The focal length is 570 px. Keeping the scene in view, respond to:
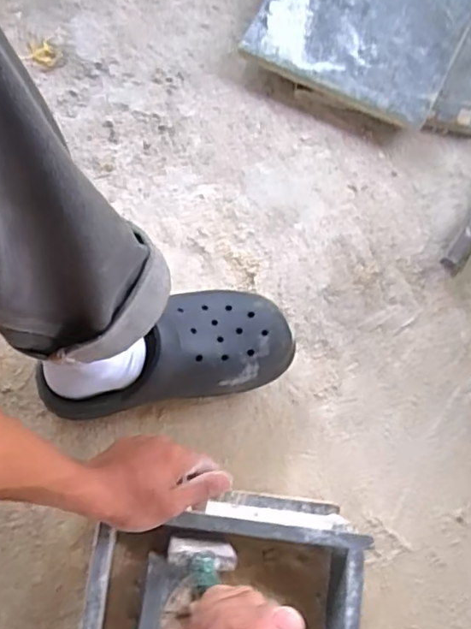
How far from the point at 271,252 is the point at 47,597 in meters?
0.462

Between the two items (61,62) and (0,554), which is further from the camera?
(61,62)

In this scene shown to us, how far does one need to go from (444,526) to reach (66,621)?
16.66 inches

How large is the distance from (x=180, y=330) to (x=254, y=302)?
88mm

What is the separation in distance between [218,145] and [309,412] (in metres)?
0.353

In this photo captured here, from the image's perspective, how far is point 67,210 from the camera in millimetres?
327

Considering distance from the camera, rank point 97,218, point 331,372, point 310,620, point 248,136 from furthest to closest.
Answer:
point 248,136 → point 331,372 → point 310,620 → point 97,218

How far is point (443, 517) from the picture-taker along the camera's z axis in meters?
0.649

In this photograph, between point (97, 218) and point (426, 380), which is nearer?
point (97, 218)

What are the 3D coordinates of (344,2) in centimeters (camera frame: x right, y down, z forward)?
(13.8, -40.5, 79.2)

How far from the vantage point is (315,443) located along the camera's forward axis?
64.8cm

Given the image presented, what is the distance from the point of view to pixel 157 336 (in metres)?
0.540

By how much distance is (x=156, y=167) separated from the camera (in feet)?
2.369

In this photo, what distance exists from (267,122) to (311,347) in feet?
0.979

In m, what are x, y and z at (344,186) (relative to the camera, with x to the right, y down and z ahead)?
(0.132, -0.157, 0.740)

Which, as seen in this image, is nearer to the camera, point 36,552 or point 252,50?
point 36,552

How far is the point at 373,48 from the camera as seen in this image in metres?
0.776

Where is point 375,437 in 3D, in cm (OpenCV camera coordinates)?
(15.7, 14.2, 66.2)

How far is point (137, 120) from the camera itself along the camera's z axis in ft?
2.435

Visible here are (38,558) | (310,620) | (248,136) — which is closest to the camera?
(310,620)

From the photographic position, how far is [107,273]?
0.381 metres

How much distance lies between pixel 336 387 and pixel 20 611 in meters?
0.425

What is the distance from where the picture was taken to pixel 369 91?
2.474 feet
